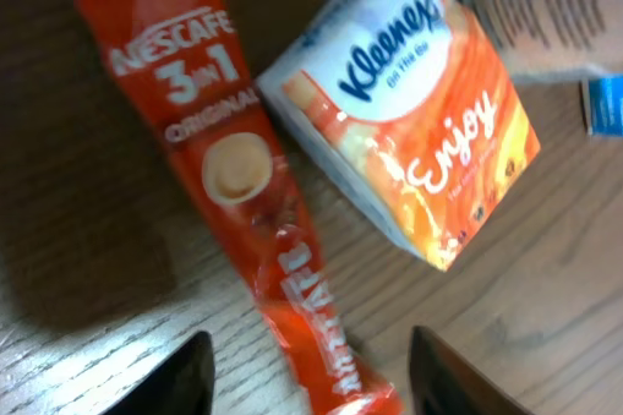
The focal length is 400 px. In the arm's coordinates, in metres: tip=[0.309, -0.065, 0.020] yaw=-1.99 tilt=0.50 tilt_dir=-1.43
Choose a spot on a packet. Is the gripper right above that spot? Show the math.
Packet: at (168, 38)
Going straight down, the gripper lands at: (276, 331)
Offset right in the picture ≈ -0.026 m
Offset up in the picture ≈ 0.074 m
Picture right, in the arm's axes = (cos(yaw), sin(yaw)) = (cos(-1.99), sin(-1.99)) = (-0.407, -0.913)
Picture up, in the arm's axes = (-sin(yaw), cos(yaw)) = (0.913, -0.407)
Move = offset right * picture right + offset up * picture up = -0.026 * (-0.407, -0.913) + 0.074 * (0.913, -0.407) = (0.078, -0.006) m
Goal = tip + move = (0.309, -0.065) + (0.078, -0.006) = (0.387, -0.071) m
Distance to move = sqrt(0.078^2 + (-0.006)^2) = 0.078 m
Lined up (within 0.02 m)? 0.078 >= 0.02, so no
